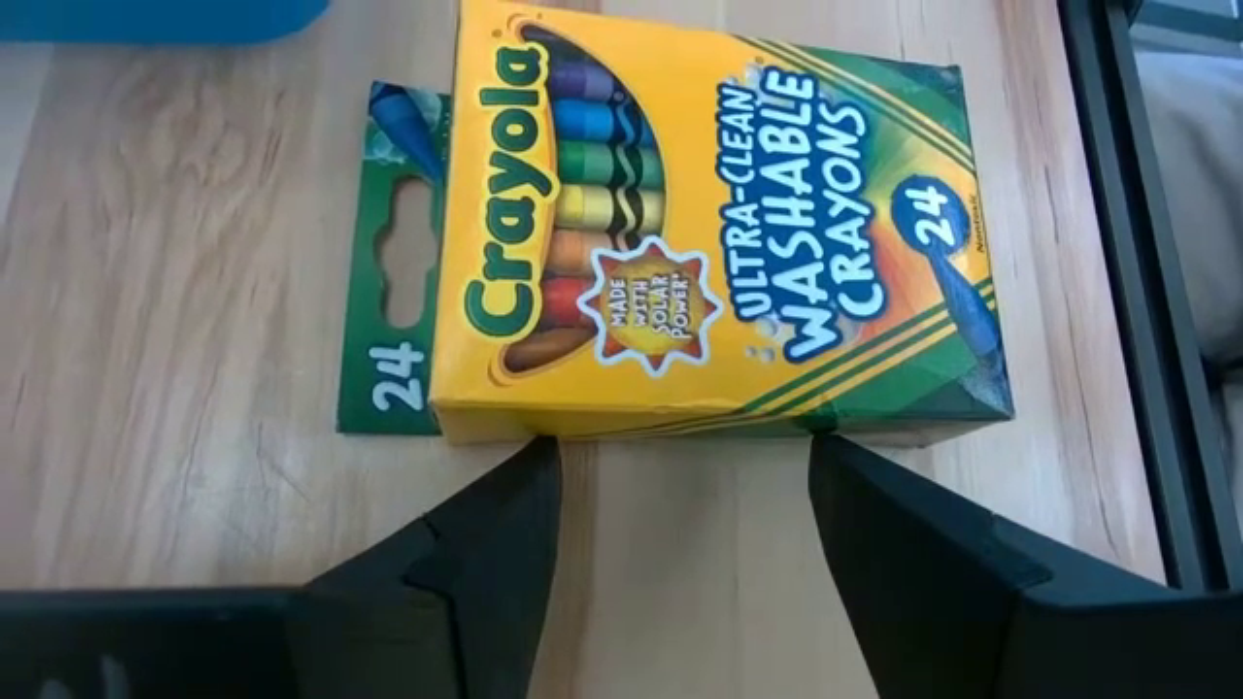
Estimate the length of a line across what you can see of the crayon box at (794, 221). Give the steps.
Physical span ≈ 9.6 cm
Opposite edges: (446, 220), (984, 222)
Span in the image = √((984 - 446)² + (222 - 220)²) = 538 px
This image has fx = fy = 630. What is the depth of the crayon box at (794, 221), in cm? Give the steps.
Distance = focal length × physical span / span in the image = 630 × 9.6 / 538 = 11.2 cm
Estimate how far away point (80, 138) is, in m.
0.12
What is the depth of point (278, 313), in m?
0.12
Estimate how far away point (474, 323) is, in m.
0.09
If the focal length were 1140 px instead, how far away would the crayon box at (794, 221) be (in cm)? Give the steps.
Distance = focal length × physical span / span in the image = 1140 × 9.6 / 538 = 20.3 cm
